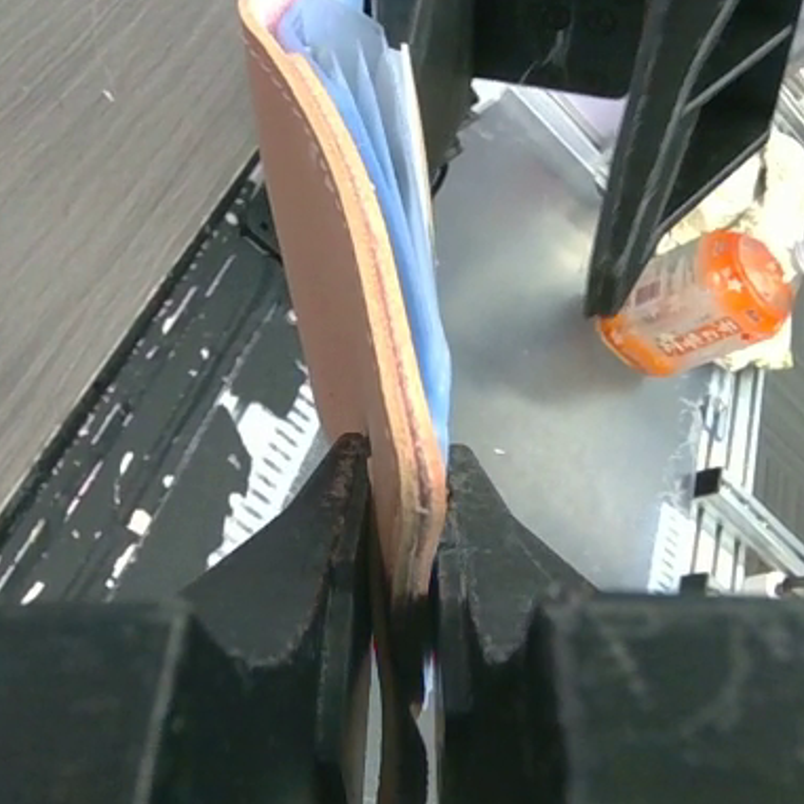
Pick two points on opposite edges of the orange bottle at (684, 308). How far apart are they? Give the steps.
Real size ≈ 16.1 cm
Opposite edges: (607, 342), (781, 267)
Apparent size = √((781 − 607)² + (342 − 267)²) = 189 px
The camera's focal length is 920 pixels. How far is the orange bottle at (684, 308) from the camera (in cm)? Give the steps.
Depth = focal length × real size ÷ apparent size = 920 × 16.1 ÷ 189 = 78.4 cm
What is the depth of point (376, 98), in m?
0.139
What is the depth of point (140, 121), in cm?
59.2
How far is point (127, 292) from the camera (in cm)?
54.5
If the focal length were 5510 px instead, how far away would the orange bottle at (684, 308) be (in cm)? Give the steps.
Depth = focal length × real size ÷ apparent size = 5510 × 16.1 ÷ 189 = 469.4 cm
